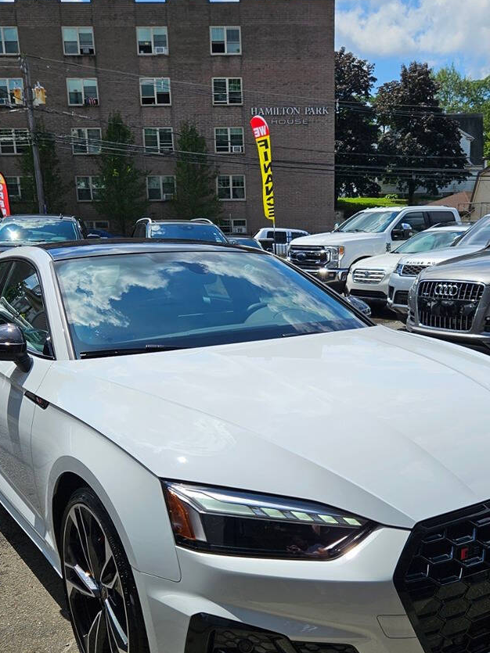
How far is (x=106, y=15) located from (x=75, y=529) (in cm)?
4172

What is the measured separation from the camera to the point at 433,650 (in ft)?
5.37

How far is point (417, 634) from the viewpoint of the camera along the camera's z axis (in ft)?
5.30

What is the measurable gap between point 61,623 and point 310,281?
2.13 m

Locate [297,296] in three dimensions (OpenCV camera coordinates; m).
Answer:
(0.28, -0.16, 3.51)

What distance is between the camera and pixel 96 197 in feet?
132

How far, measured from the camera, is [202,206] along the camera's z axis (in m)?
39.6

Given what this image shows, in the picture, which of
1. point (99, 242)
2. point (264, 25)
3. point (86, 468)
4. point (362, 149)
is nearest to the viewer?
point (86, 468)

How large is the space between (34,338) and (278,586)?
70.4 inches

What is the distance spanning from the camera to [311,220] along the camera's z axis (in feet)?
134

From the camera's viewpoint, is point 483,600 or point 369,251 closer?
point 483,600

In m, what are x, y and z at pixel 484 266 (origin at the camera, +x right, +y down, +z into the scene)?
(2.39, -0.60, 6.64)

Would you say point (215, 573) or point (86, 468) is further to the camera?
point (86, 468)

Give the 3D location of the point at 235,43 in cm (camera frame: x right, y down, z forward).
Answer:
(-42, -1586, 3940)

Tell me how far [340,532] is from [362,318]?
1974 mm

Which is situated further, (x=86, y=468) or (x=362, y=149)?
(x=362, y=149)

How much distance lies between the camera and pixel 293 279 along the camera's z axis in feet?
12.1

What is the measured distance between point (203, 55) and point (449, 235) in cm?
3119

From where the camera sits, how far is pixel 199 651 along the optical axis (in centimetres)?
172

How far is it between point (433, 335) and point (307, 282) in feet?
11.6

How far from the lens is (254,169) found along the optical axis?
40.1 m

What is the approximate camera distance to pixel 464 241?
422 inches

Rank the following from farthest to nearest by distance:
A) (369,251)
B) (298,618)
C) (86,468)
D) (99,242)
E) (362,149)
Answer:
1. (362,149)
2. (369,251)
3. (99,242)
4. (86,468)
5. (298,618)
